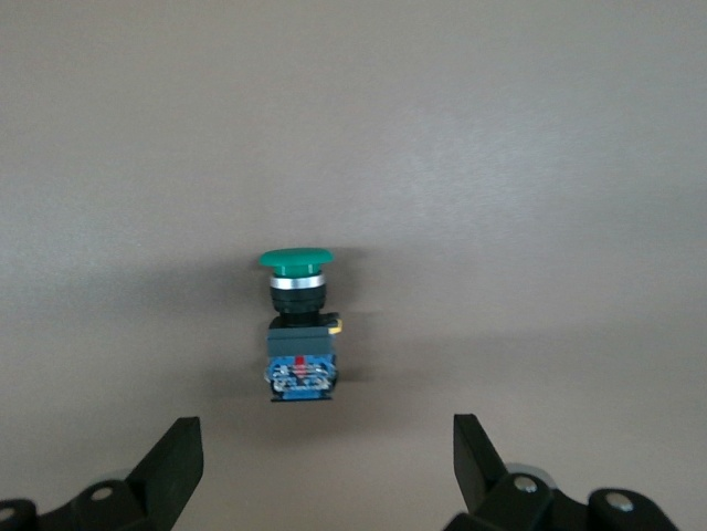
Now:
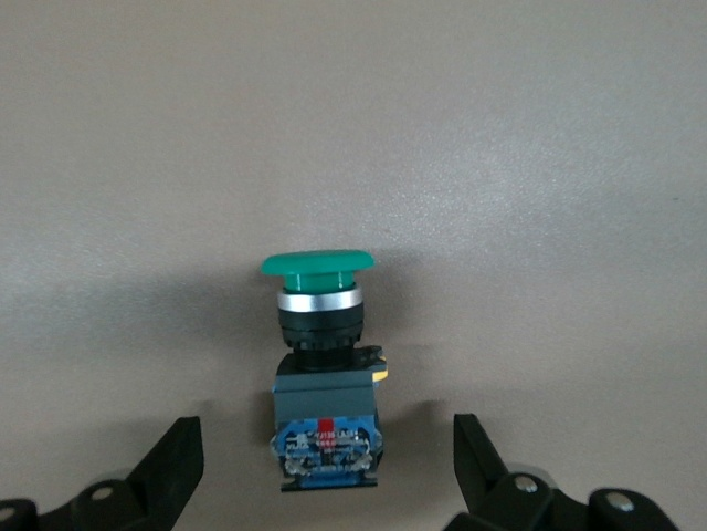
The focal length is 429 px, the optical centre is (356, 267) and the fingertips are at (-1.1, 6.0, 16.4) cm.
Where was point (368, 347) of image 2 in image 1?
[328, 313]
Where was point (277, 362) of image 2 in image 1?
[269, 321]
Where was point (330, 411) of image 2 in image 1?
[302, 351]
